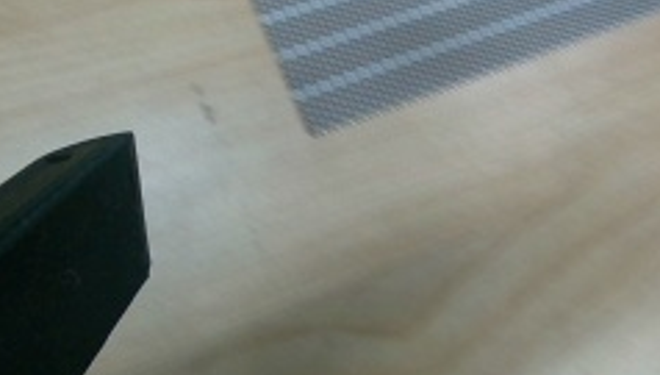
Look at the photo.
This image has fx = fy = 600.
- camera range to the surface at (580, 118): 6.5 in
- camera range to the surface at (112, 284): 3.4 in
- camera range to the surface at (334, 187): 6.2 in
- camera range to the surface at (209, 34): 6.7 in
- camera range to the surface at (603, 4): 7.0 in
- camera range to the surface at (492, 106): 6.5 in
